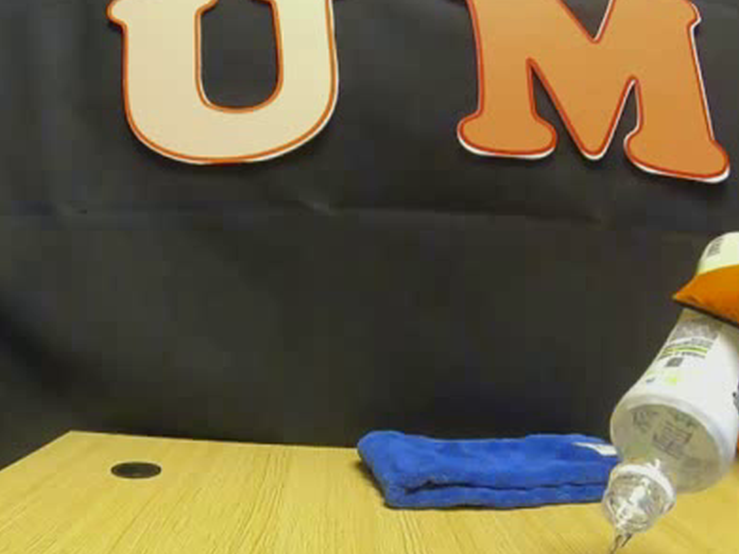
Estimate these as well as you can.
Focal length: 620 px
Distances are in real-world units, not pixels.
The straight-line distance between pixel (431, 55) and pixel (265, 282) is 0.38 m.
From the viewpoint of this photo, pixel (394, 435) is 0.67 m away.
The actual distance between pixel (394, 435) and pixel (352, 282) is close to 0.20 m.
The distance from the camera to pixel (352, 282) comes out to 0.70 m.
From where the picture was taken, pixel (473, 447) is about 0.65 m away.
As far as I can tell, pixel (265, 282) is 0.70 m from the camera.
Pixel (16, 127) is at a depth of 0.69 m.
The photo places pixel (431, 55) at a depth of 0.71 m.
